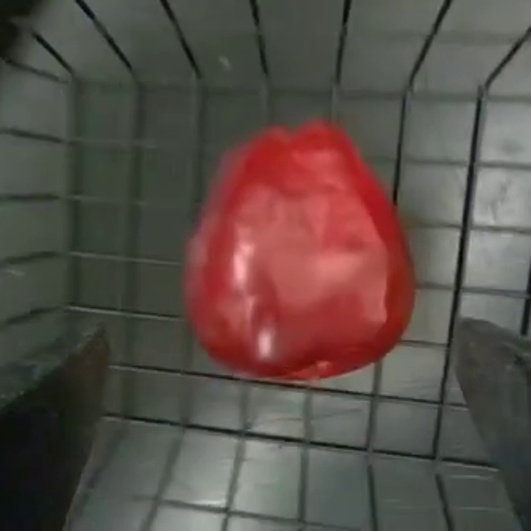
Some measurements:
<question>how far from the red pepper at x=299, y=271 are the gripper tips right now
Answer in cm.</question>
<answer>4.0</answer>
